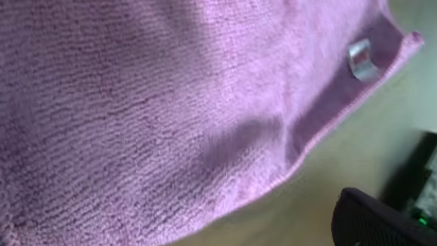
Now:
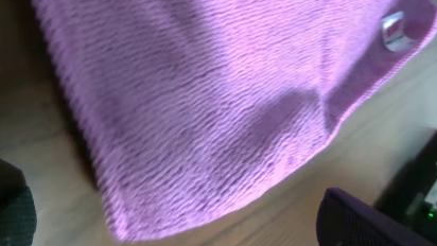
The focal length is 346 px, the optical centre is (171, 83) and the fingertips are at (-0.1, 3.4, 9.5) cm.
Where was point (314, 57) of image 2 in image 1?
[275, 84]
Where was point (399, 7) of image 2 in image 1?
[365, 35]
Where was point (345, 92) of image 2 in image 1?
[310, 121]
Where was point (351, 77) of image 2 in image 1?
[317, 106]
